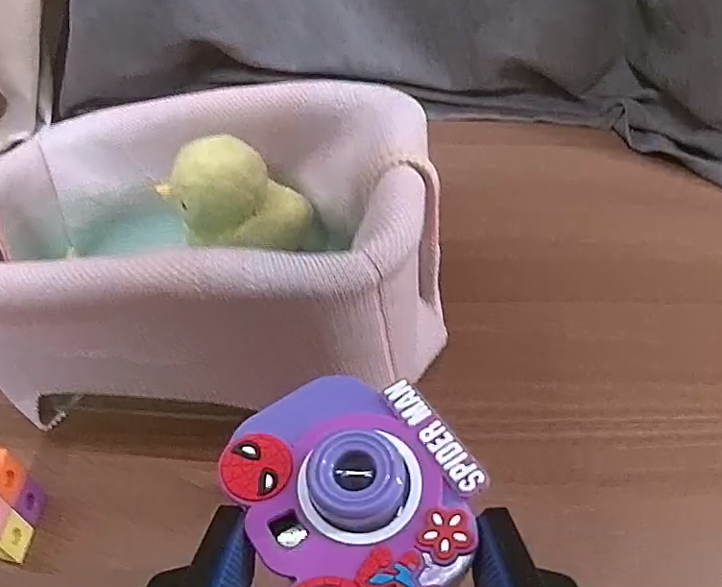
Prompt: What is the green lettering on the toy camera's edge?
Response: The lettering is white, not green.

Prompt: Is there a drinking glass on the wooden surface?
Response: No, there is no drinking glass in view.

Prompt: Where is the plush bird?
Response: The plush bird is inside the pink fabric tub.

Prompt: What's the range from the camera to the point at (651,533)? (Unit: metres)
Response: 0.210 meters.

